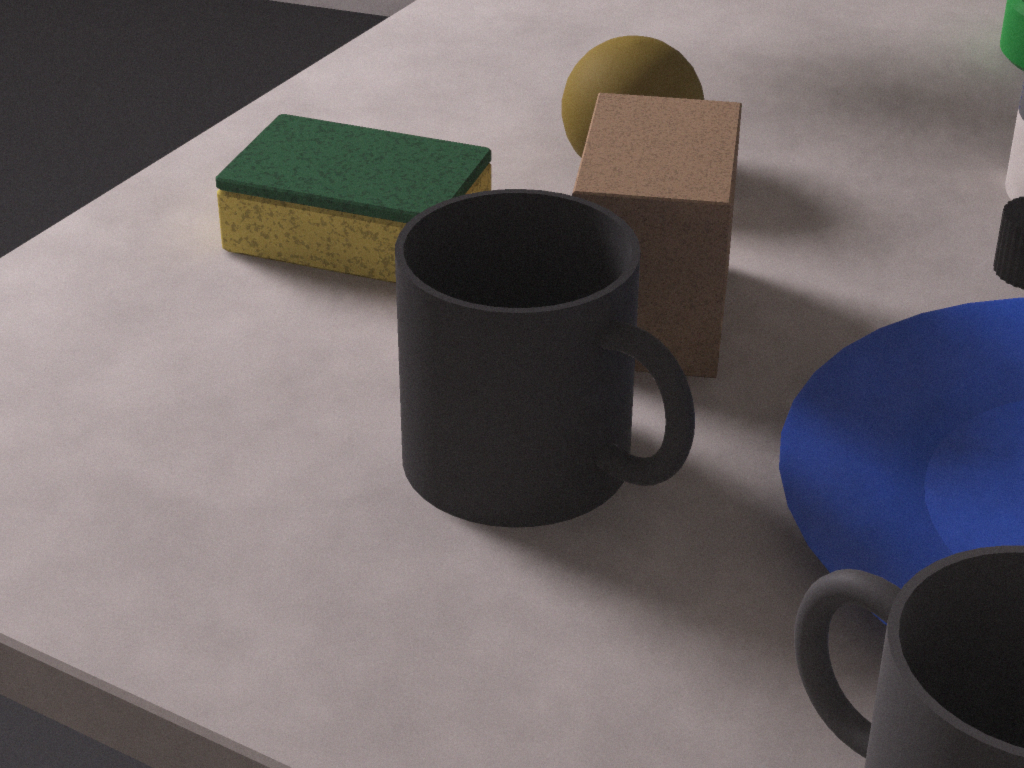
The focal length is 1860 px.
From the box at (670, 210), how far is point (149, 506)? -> 22.2 centimeters
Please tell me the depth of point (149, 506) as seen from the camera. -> 67.1 centimeters
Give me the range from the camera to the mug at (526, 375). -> 62.5 centimeters
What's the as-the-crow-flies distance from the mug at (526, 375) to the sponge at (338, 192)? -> 19.8 centimeters
